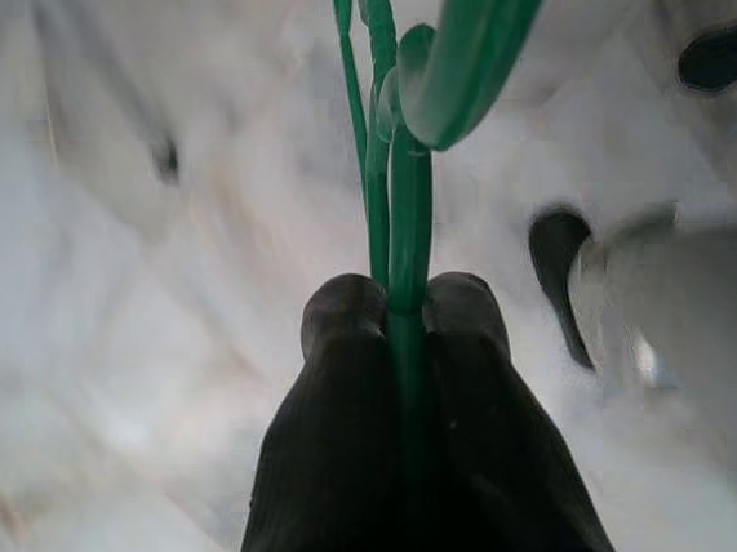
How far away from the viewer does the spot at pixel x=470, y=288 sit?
9.3 cm

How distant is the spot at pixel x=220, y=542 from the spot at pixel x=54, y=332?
38.6 cm

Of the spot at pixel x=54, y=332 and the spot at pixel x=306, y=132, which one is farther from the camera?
the spot at pixel x=54, y=332

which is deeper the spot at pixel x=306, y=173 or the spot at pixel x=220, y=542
the spot at pixel x=220, y=542

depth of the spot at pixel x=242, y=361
66.1 cm

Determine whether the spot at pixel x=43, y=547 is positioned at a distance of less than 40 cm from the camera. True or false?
false

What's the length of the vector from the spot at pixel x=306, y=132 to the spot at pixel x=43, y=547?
76.4 cm

